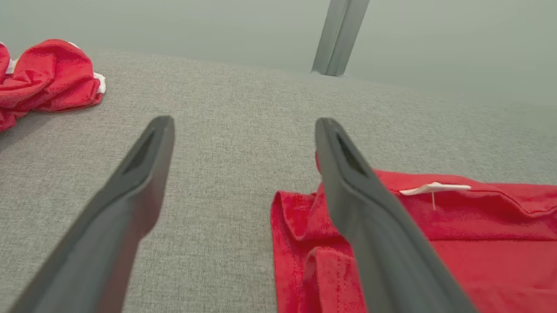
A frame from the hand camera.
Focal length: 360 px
Q1. distance camera pixel (283, 271)
(Unit: centimeters) Return JSON.
A1. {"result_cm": 22.3}

Q2. I'd like the distance from the camera to pixel (380, 19). (Unit: centimeters) Return JSON.
A2. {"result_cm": 73.6}

Q3. Work out whether pixel (156, 303) or pixel (215, 47) is the more distant one. Return JSON.
A3. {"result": "pixel (215, 47)"}

Q4. Give an estimate of the distance between pixel (215, 47) and pixel (197, 18). (Unit: centimeters) Return JSON.
A4. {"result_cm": 7.2}

Q5. What is the depth value of pixel (217, 144)? (Unit: centimeters) Return JSON.
A5. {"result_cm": 29.6}

Q6. Check whether the distance from the camera to pixel (382, 293) is below 20 cm. Return JSON.
A6. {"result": true}

Q7. how far away is pixel (156, 303) from pixel (380, 19)
(Unit: centimeters) Return JSON.
A7. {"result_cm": 70.8}

